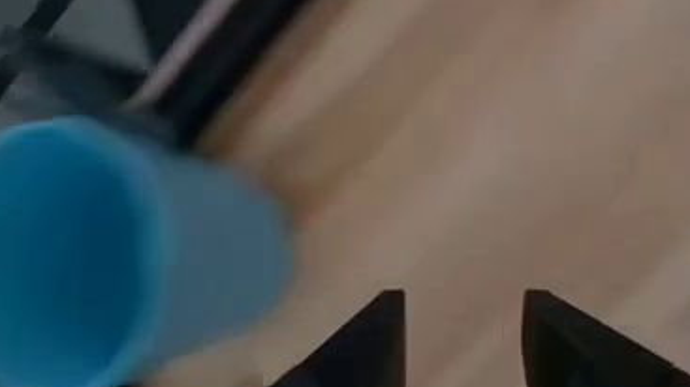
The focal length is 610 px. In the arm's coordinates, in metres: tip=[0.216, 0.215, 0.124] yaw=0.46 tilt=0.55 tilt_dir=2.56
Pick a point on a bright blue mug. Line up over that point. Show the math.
Bright blue mug: pixel (76, 258)
Where the gripper would land: (545, 306)
Gap right in the image ~ -0.150 m
Gap up in the image ~ 0.017 m
Image right, in the arm's axes = (cos(yaw), sin(yaw)) = (cos(0.46), sin(0.46)) = (0.896, 0.444)
Image up, in the arm's axes = (-sin(yaw), cos(yaw)) = (-0.444, 0.896)
Move = gap right * image right + gap up * image up = -0.150 * (0.896, 0.444) + 0.017 * (-0.444, 0.896) = (-0.142, -0.051) m
New position = tip + move = (0.216, 0.215) + (-0.142, -0.051) = (0.074, 0.164) m
Length of the move = sqrt((-0.142)**2 + (-0.051)**2) = 0.151 m
Lined up already (within 0.02 m)? 0.151 >= 0.02, so no
